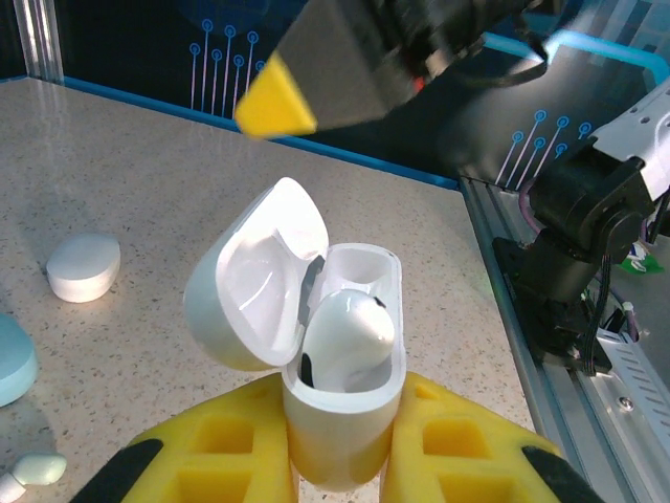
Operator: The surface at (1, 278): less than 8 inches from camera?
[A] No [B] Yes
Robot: [A]
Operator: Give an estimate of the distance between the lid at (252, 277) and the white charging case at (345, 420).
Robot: 1 inch
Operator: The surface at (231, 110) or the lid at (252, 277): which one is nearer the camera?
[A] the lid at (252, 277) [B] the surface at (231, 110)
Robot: [A]
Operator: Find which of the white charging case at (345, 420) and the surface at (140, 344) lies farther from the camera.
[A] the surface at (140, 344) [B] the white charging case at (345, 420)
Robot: [A]
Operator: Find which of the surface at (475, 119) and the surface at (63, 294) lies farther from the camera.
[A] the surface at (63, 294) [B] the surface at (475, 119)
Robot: [B]
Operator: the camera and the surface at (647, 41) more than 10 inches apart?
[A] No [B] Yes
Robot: [B]
